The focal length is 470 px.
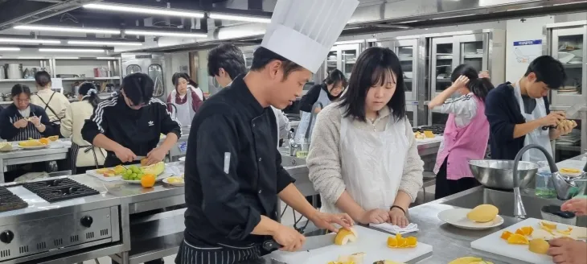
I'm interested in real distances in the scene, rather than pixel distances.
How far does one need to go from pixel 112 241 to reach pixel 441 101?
8.26ft

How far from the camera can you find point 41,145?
492cm

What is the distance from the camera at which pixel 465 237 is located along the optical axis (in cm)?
167

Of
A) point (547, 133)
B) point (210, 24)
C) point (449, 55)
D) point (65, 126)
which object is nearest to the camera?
point (547, 133)

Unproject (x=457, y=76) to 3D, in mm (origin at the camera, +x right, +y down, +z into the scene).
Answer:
(1290, -441, 3727)

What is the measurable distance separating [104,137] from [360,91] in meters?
1.81

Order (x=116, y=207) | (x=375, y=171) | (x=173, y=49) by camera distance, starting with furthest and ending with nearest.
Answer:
(x=173, y=49) → (x=116, y=207) → (x=375, y=171)

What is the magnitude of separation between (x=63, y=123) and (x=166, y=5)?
1.82m

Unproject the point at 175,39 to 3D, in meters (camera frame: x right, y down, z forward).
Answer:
(-2.40, -1.87, 9.62)

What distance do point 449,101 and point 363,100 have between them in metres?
1.98

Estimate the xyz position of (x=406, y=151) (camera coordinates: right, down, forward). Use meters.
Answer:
(0.48, 0.08, 2.01)

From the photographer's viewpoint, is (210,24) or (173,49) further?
(173,49)

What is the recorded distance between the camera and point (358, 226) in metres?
1.74

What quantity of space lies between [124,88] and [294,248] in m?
2.02

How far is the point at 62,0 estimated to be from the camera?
173 inches

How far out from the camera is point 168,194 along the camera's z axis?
2594 millimetres

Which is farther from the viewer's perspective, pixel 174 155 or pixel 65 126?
pixel 174 155

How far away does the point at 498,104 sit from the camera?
2877mm

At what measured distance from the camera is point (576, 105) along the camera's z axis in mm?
5305

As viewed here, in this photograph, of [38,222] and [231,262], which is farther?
[38,222]

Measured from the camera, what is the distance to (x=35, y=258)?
2.20 metres

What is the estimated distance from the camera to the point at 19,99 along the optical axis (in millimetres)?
5281

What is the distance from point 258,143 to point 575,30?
16.5 ft
